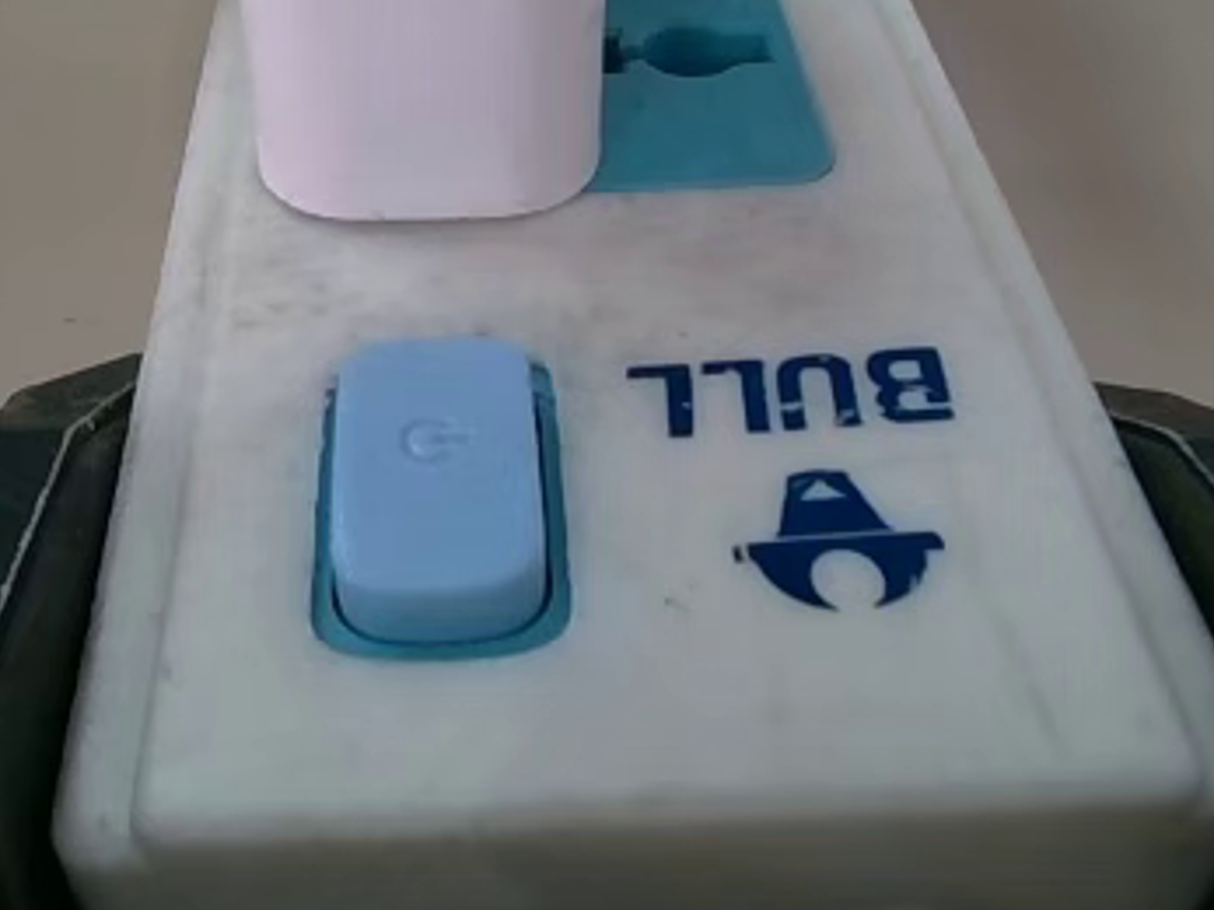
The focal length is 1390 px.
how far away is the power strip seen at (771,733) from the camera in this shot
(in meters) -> 0.065
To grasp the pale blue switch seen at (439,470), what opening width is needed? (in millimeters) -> 11
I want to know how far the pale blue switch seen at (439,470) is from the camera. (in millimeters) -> 71
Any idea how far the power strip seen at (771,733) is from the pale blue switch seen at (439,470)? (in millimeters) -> 21
